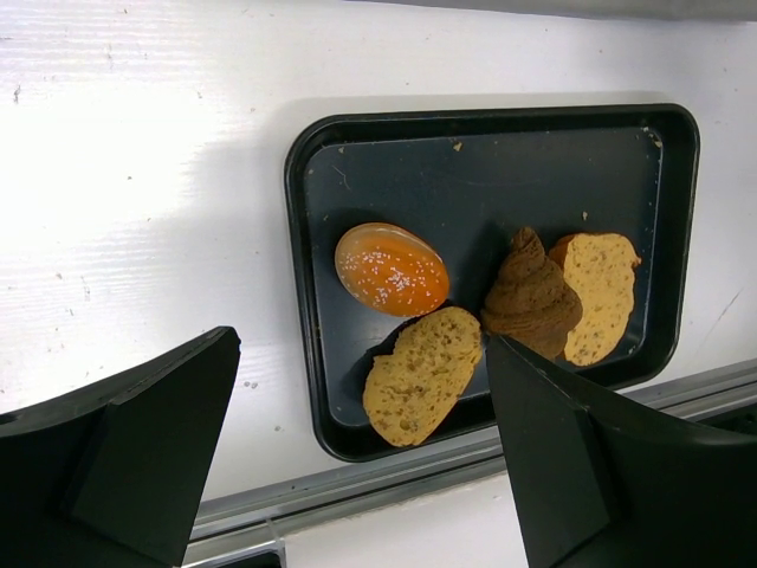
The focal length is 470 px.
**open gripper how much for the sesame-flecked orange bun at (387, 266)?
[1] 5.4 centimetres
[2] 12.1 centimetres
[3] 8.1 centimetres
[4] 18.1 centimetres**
1

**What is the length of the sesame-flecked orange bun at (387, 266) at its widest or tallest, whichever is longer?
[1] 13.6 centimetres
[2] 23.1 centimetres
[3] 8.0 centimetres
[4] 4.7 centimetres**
3

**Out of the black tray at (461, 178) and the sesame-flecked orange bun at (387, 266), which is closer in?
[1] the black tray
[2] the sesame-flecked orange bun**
2

